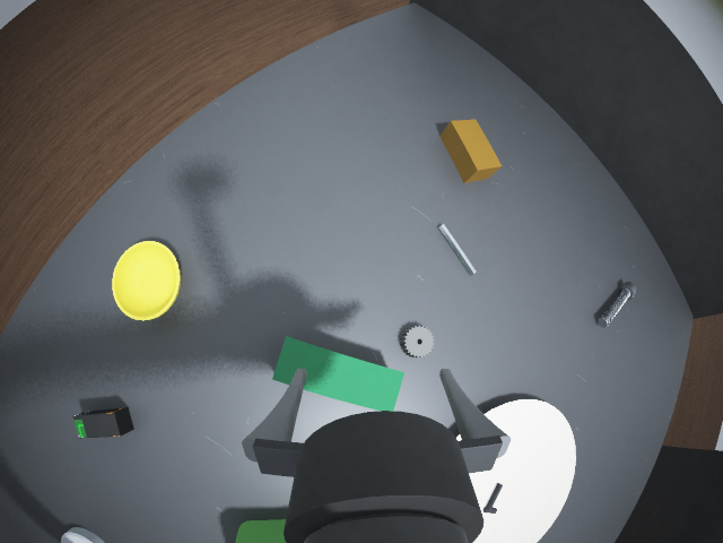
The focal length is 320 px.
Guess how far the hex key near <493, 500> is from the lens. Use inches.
Roughly 11.8 inches.
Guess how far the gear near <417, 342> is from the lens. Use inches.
Roughly 13.3 inches.
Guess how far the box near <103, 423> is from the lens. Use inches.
Roughly 8.4 inches.
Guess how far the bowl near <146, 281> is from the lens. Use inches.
Roughly 11.2 inches.
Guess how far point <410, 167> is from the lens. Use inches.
Roughly 15.4 inches.
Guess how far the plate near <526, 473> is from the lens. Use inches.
Roughly 12.8 inches.
